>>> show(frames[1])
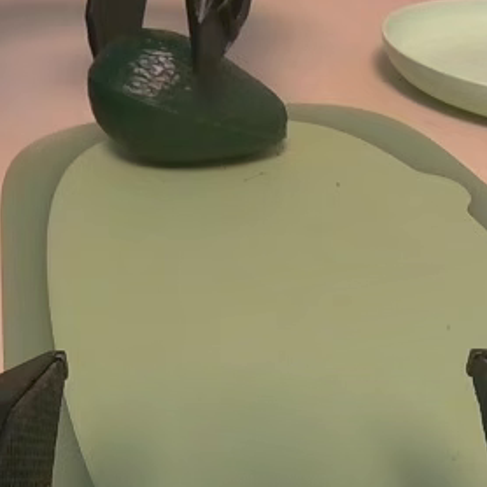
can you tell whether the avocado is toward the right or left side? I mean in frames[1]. left
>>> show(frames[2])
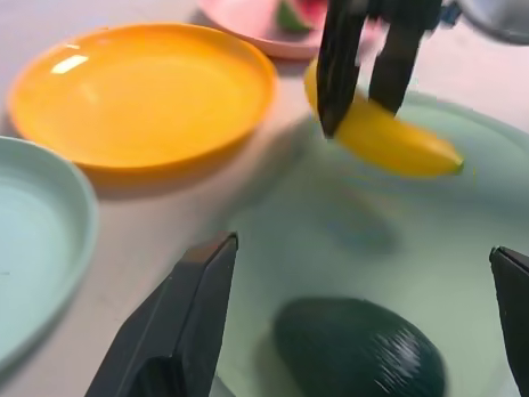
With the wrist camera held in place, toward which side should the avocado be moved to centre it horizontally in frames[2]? left
